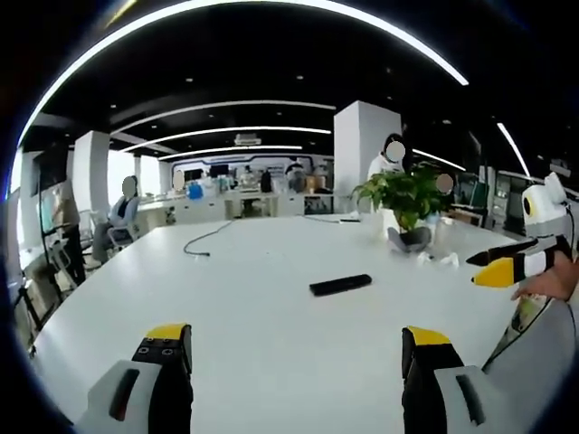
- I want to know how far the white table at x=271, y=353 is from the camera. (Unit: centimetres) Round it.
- 24 cm
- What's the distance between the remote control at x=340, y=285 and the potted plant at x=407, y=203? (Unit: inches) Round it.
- 17 in
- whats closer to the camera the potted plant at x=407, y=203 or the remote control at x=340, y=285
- The remote control
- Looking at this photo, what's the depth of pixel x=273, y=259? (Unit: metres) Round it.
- 0.57 m
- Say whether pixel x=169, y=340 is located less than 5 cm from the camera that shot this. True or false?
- False
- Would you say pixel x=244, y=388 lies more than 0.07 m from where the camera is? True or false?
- True
